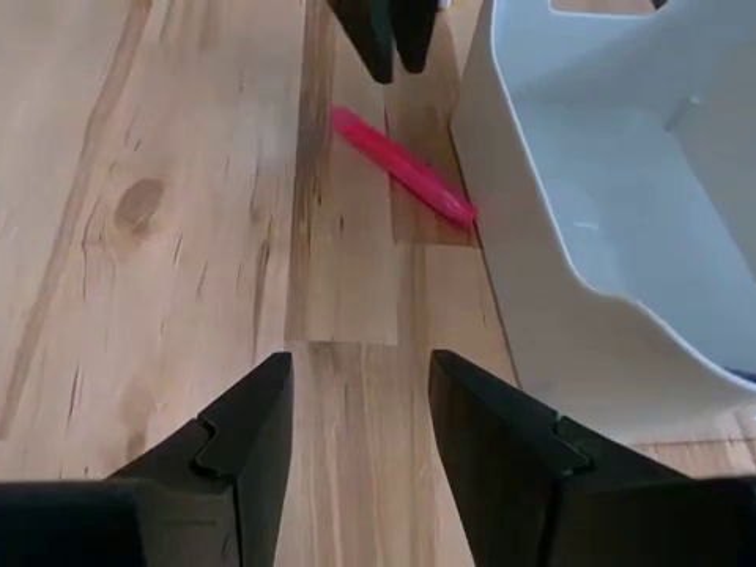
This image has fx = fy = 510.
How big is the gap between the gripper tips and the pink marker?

~144 millimeters.

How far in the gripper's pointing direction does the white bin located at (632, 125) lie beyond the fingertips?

~192 millimeters.

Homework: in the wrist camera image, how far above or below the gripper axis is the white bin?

41 millimeters up.

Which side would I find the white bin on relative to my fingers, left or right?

Right.

